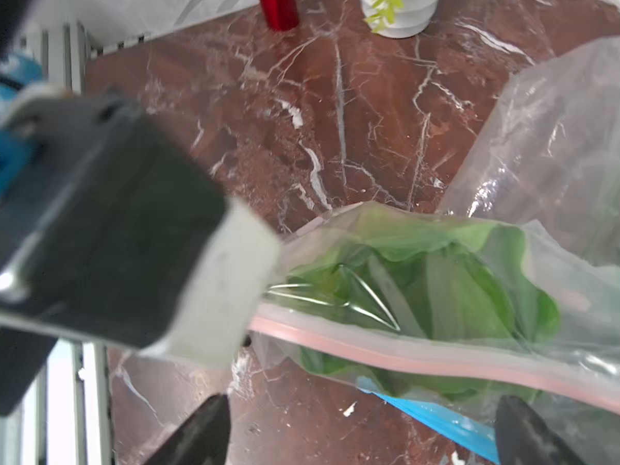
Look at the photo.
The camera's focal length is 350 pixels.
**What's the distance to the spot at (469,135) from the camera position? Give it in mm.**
Approximately 366 mm.

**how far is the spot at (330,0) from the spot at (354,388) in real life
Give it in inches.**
Approximately 19.0 in.

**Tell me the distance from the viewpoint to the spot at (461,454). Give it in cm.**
Approximately 25.7 cm.

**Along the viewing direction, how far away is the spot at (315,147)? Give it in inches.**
Approximately 15.5 in.

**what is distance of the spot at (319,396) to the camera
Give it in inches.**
Approximately 11.5 in.

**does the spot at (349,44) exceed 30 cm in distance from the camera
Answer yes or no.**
Yes.

